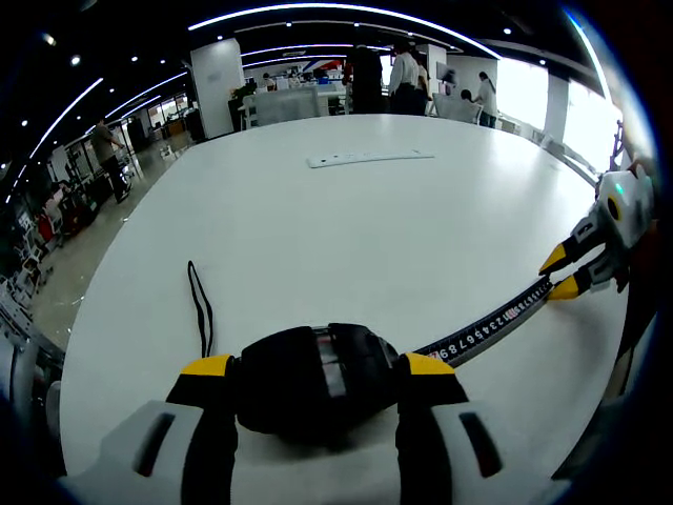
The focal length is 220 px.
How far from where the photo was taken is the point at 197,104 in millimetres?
3349

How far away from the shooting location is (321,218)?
0.923ft

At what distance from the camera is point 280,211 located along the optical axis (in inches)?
11.78

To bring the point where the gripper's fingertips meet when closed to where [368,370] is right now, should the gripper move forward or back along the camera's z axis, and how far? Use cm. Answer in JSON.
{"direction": "back", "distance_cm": 3.3}

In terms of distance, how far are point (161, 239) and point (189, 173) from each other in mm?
306

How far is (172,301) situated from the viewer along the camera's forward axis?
0.647 feet

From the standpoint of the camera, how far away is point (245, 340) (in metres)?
0.168

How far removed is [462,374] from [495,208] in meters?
0.291

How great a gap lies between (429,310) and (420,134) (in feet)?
2.189

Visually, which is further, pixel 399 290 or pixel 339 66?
pixel 339 66

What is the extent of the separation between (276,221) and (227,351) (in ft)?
0.581

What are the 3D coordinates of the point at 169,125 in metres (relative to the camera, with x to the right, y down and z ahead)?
(-3.578, -2.915, 3.405)

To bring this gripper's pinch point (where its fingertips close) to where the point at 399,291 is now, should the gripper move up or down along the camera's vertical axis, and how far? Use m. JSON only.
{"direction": "up", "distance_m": 0.024}

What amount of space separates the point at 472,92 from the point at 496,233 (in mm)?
3446

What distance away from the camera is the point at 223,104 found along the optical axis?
3.356 meters

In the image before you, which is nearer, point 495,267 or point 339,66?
point 495,267

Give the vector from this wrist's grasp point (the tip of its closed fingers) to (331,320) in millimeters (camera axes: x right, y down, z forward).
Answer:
(-1, -4, 64)

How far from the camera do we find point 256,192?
0.350 meters

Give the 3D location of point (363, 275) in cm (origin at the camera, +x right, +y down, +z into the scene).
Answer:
(3.4, 2.0, 21.2)

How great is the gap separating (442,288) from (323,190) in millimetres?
227

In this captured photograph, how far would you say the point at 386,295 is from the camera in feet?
0.634

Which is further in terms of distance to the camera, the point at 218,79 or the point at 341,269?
the point at 218,79

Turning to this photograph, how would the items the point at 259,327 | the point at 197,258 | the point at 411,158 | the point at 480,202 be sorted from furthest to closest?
the point at 411,158 → the point at 480,202 → the point at 197,258 → the point at 259,327

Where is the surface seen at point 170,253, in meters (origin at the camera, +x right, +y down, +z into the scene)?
(-0.221, -0.002, 0.255)

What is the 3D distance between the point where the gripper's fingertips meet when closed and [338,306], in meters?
0.074

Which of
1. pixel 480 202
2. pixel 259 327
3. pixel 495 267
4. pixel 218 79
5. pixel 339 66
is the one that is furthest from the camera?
pixel 339 66

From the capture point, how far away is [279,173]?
1.315 feet
